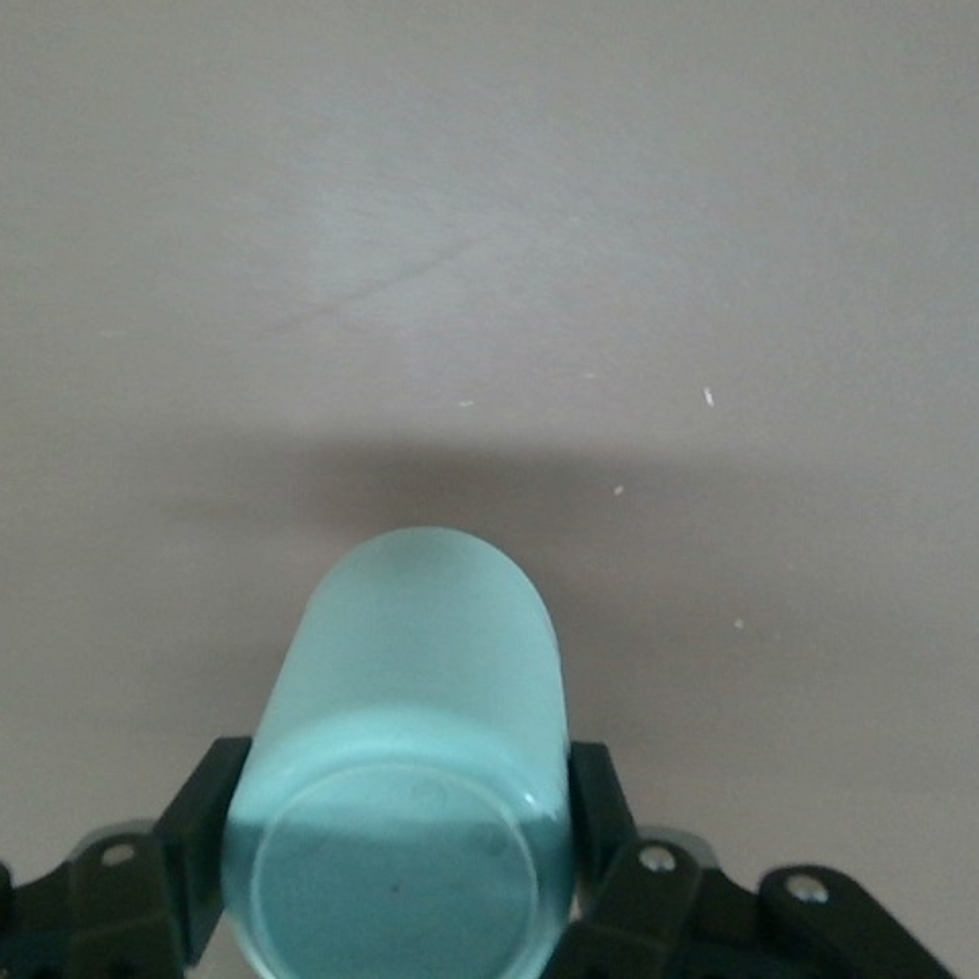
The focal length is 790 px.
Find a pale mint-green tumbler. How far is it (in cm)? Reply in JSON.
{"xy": [396, 841], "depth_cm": 11.7}
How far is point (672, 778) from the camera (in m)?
0.288
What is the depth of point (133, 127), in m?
0.250
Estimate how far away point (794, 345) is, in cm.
26.1
